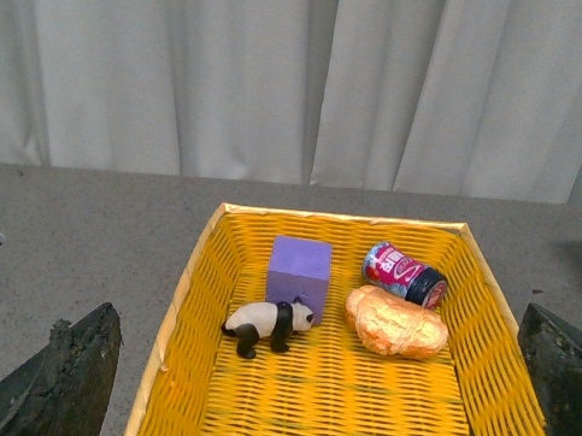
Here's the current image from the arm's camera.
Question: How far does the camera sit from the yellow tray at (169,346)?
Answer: Its depth is about 0.366 meters.

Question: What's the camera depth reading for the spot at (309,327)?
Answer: Close to 0.449 meters.

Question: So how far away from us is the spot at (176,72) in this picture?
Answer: About 0.665 meters.

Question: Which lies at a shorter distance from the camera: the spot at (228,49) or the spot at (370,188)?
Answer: The closer one is the spot at (228,49).

